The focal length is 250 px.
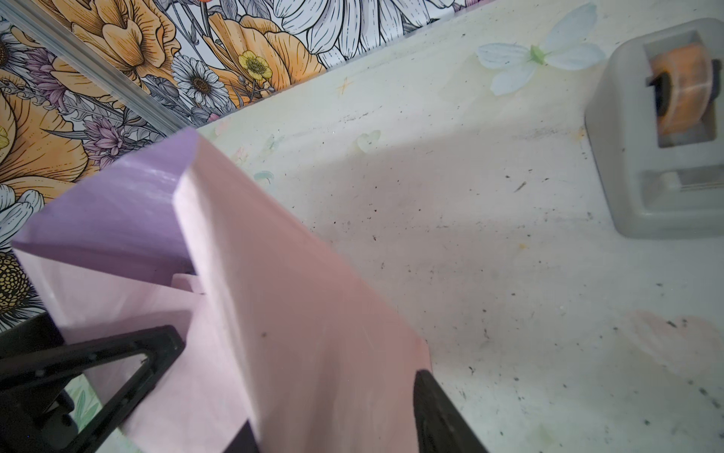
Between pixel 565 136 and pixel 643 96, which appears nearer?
pixel 643 96

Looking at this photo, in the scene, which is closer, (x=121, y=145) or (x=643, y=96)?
(x=643, y=96)

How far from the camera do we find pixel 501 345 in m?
0.177

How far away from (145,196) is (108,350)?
0.071m

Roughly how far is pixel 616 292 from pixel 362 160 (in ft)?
0.828

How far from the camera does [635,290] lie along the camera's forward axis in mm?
156

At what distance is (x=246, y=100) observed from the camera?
59.3cm

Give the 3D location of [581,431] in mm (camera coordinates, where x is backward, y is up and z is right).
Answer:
(-144, -102, 130)

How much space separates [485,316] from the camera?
18.8 centimetres

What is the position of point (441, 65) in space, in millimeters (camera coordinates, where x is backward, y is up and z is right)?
(-315, 204, 107)

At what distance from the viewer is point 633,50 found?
0.164 metres

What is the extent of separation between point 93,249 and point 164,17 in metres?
0.549

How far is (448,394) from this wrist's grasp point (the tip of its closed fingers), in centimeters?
12.1

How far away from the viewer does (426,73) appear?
32.3 cm

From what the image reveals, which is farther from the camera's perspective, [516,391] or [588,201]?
[588,201]

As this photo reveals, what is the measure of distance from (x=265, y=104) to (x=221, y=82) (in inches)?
5.74

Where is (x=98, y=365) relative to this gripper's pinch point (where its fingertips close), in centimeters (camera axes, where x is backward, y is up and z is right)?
(-2.1, -0.2, -11.6)

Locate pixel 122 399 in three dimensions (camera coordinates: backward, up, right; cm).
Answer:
(-12.0, -7.0, -11.1)

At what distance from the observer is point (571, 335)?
162 millimetres

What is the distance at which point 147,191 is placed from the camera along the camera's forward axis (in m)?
0.105

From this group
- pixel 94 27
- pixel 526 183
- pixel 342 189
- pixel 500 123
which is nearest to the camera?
pixel 526 183

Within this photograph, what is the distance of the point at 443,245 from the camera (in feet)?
0.737

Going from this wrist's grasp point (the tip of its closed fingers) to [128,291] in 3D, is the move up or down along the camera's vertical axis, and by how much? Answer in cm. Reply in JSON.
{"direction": "up", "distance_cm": 2.6}

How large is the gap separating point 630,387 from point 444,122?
247 millimetres

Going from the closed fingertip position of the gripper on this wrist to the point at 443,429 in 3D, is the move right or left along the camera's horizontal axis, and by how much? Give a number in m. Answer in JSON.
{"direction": "right", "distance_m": 0.023}

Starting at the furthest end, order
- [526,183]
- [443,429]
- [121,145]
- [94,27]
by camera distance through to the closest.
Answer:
[121,145], [94,27], [526,183], [443,429]

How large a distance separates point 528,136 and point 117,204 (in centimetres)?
29.2
